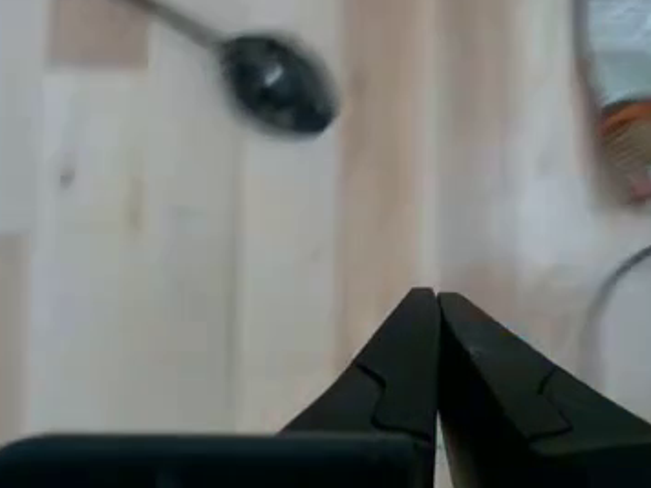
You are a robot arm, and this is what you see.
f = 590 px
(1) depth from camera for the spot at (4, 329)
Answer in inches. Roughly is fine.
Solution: 11 inches.
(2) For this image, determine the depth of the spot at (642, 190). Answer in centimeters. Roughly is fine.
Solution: 24 centimeters.
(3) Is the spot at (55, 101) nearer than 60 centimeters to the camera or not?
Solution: Yes.
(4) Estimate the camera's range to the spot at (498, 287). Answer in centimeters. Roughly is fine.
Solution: 26 centimeters.
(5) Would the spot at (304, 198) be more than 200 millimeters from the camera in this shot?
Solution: Yes.
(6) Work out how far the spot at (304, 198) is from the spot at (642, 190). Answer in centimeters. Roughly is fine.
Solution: 15 centimeters.
